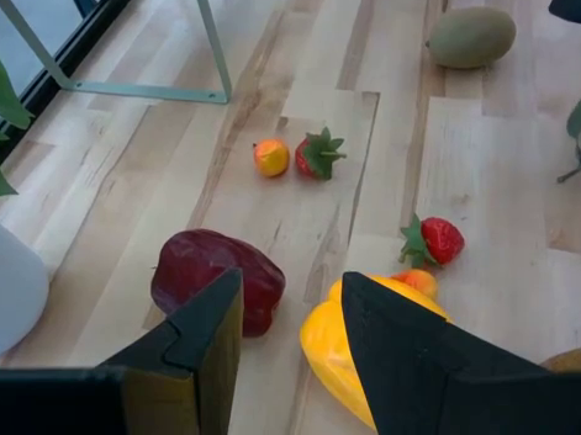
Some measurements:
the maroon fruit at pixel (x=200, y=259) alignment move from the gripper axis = left 1.7 in; down 2.0 in
